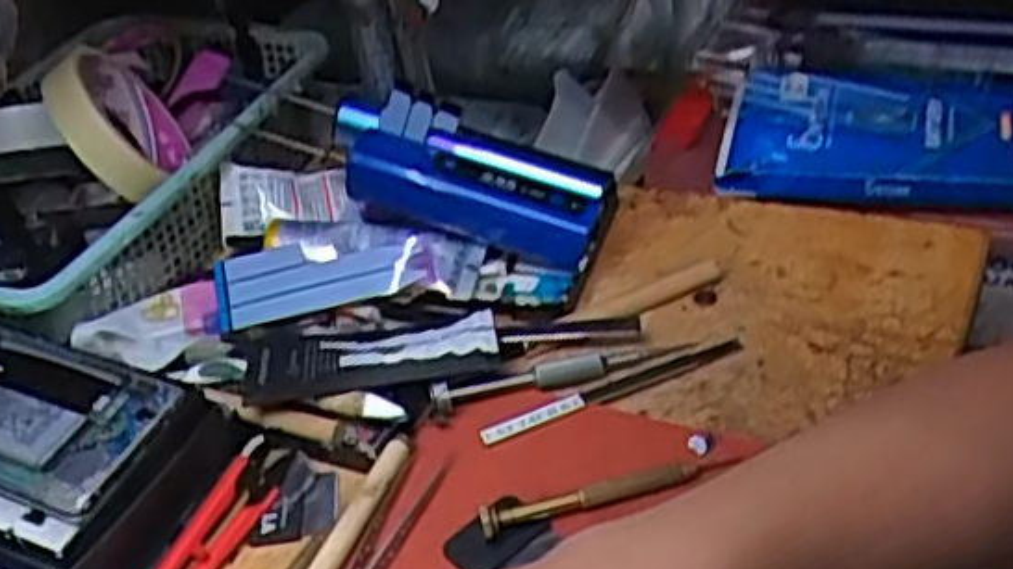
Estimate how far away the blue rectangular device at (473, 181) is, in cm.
60.1
